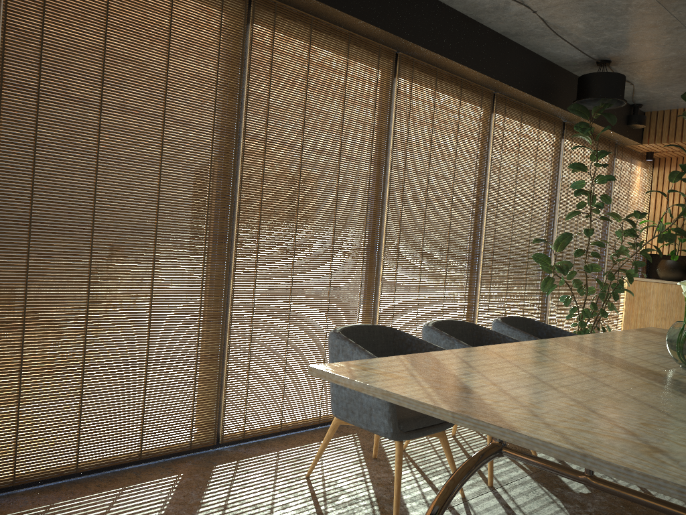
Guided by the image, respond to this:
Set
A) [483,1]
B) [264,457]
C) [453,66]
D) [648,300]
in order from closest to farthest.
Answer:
[264,457]
[483,1]
[453,66]
[648,300]

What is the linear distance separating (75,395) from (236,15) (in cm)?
254

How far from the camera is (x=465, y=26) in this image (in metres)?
5.14

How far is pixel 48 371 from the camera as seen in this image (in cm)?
323

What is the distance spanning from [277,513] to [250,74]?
2.72m

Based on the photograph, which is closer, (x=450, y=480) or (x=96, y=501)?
(x=450, y=480)

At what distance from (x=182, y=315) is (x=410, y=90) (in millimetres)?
2733

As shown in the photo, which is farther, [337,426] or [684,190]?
[684,190]

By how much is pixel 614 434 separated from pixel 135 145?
9.46ft

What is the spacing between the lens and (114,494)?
10.6 feet

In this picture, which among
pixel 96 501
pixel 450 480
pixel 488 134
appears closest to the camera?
pixel 450 480

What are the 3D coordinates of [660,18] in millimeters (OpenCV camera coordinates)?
(2614, -1964, 4886)

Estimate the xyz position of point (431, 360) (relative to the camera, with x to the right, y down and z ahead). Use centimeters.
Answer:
(43, 49, 286)

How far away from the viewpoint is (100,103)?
3318mm

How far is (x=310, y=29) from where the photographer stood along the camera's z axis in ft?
14.1

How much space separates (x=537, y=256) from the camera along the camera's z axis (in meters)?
6.56

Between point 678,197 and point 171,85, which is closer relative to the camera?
point 171,85

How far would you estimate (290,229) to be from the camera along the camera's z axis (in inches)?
169

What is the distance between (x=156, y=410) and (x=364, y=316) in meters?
1.85

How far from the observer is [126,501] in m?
3.15

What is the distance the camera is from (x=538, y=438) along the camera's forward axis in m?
1.76

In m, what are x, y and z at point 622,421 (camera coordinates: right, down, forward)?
(0.95, 0.56, 2.02)

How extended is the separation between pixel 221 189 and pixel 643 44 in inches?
165
